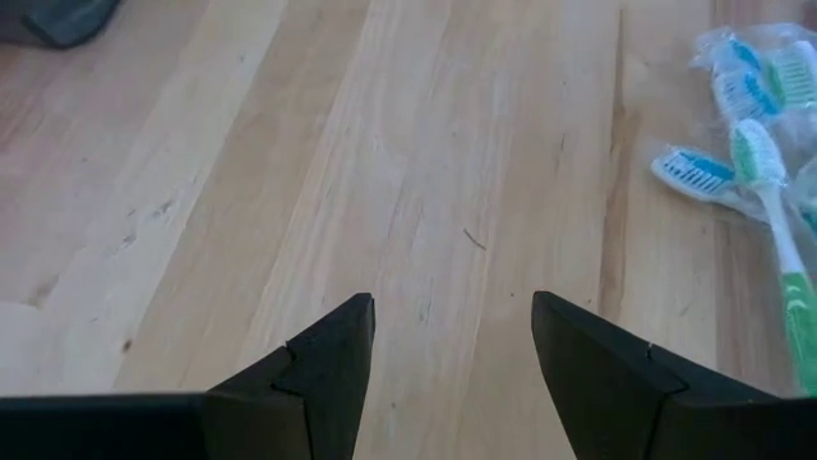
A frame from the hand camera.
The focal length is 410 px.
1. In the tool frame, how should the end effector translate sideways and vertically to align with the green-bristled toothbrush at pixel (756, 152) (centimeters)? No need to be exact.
right by 13 centimeters, up by 3 centimeters
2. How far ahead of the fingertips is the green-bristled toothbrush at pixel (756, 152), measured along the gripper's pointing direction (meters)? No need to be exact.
about 0.07 meters
